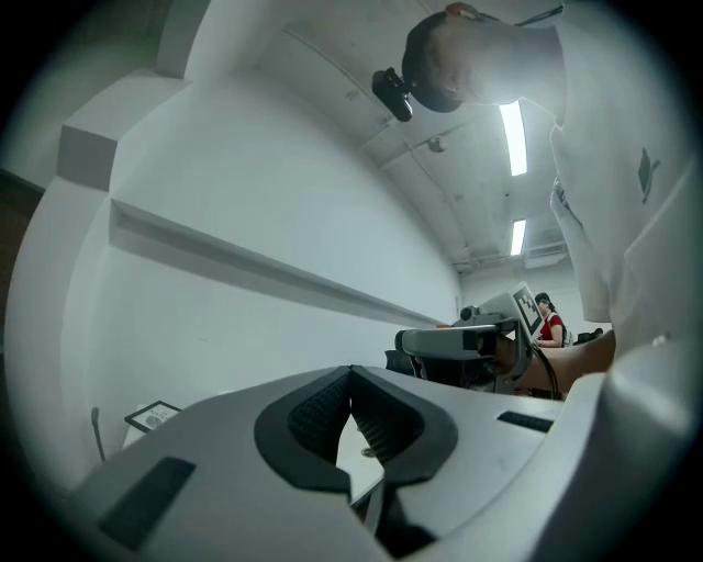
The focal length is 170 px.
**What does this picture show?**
A fisheye view over a gripper's dark jaws in a white room, with a person in a white top leaning in on the right and someone in red in the background.

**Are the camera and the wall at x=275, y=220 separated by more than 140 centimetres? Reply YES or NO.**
NO

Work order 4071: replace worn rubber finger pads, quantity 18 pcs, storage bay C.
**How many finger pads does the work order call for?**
The work order calls for 18 pcs.

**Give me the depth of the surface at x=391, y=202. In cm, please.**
182 centimetres

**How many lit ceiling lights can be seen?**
Two

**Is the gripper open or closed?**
Slightly open, tips nearly touching

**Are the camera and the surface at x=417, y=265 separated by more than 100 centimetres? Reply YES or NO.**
YES

